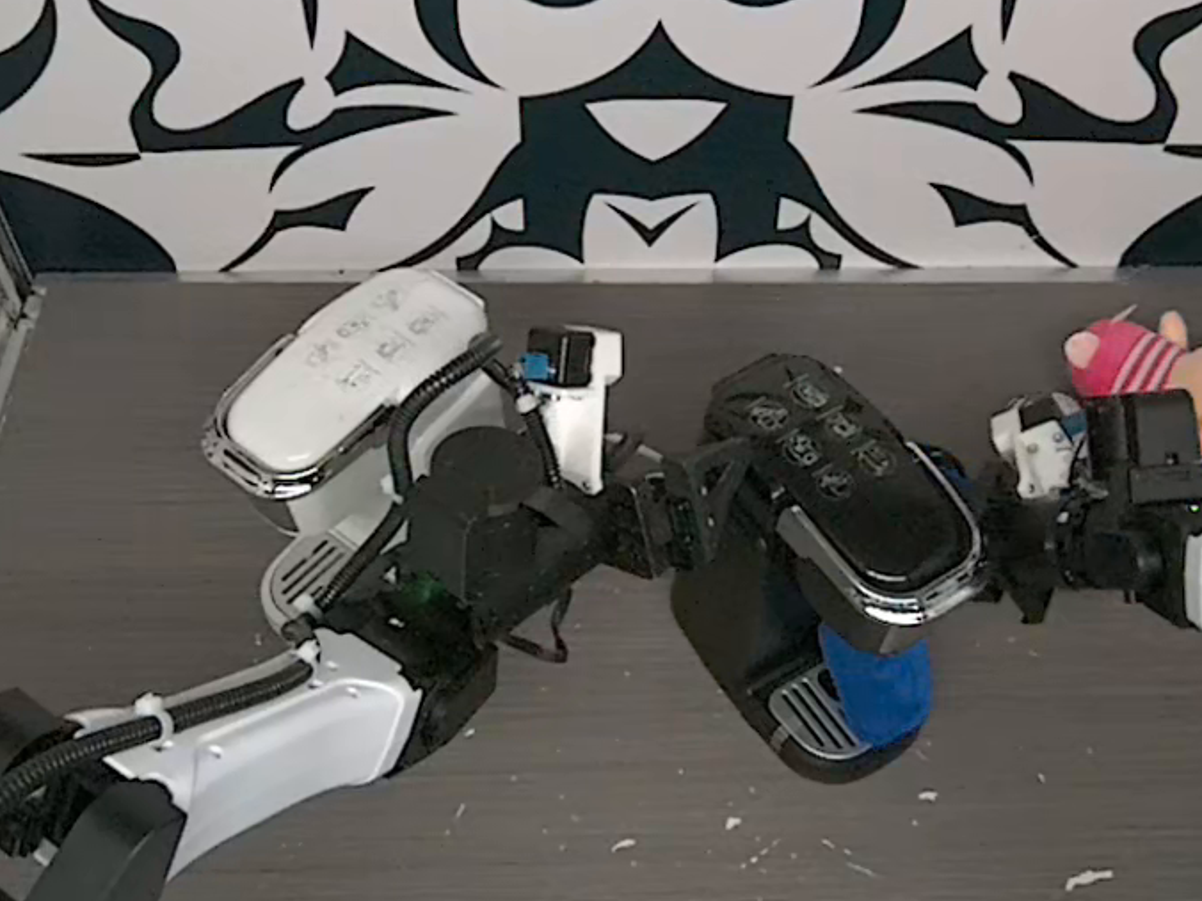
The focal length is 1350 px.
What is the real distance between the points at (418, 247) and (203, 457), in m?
0.460
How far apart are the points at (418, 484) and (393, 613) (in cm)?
7.9
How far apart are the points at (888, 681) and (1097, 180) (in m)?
0.526
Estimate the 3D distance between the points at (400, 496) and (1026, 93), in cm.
72.2
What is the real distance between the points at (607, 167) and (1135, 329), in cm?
46.2
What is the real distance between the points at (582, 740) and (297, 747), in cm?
40.7
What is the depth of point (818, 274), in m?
1.266
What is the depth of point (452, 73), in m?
1.102
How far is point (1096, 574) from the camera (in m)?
0.816
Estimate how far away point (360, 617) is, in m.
0.684
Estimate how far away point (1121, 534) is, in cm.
74.0
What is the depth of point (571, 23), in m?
1.070
